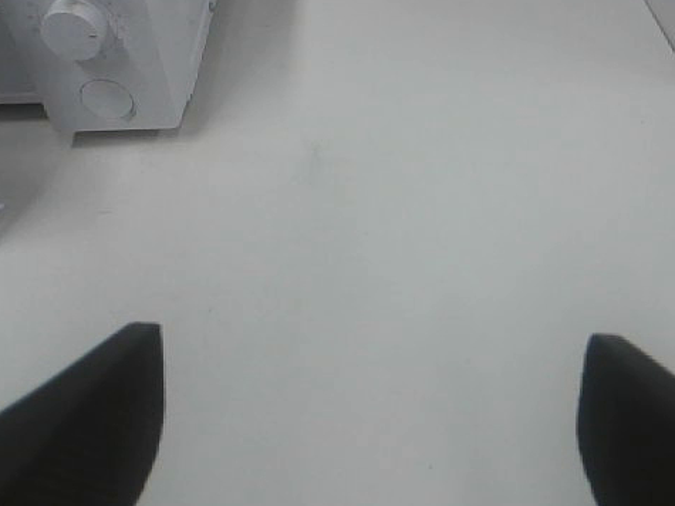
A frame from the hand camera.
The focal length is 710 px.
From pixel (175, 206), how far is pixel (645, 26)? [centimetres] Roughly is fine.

43 centimetres.

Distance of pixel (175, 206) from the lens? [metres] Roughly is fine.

0.49 metres.

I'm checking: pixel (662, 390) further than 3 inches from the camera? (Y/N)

Y.

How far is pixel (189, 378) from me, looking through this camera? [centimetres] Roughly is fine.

41 centimetres.

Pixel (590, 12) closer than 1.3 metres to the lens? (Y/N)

Y.

